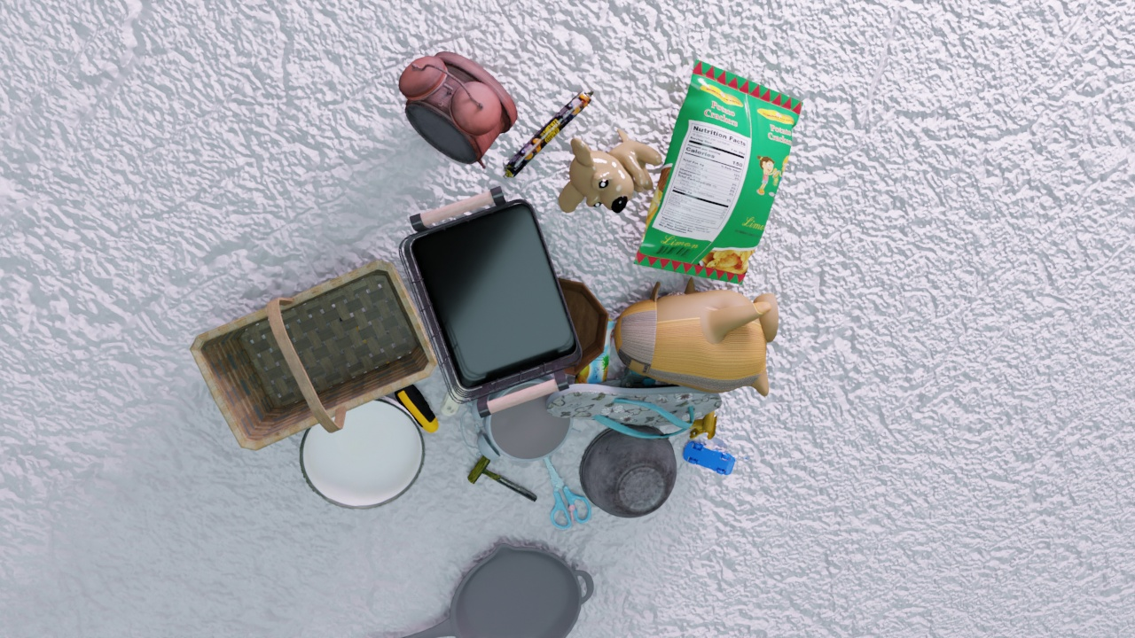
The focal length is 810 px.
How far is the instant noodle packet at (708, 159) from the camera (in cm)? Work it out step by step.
Opposite edges: (751, 80), (689, 274)
Physical size parallel to the image plane ≈ 25.9 cm
Size in pixels = √((751 - 689)² + (274 - 80)²) = 204 px
Depth = focal length × physical size / size in pixels = 810 × 25.9 / 204 = 102.8 cm
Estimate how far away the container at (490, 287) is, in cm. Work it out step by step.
Opposite edges: (494, 187), (551, 387)
Physical size parallel to the image plane ≈ 24.8 cm
Size in pixels = √((551 - 494)² + (387 - 187)²) = 208 px
Depth = focal length × physical size / size in pixels = 810 × 24.8 / 208 = 96.6 cm
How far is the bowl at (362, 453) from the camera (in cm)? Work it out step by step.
Opposite edges: (299, 451), (425, 451)
Physical size parallel to the image plane ≈ 16.2 cm
Size in pixels = 425 - 299 = 126 px
Depth = focal length × physical size / size in pixels = 810 × 16.2 / 126 = 104.1 cm
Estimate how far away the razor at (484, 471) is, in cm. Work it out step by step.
Opposite edges: (467, 477), (537, 497)
Physical size parallel to the image plane ≈ 10.2 cm
Size in pixels = √((537 - 467)² + (497 - 477)²) = 73 px
Depth = focal length × physical size / size in pixels = 810 × 10.2 / 73 = 113.2 cm
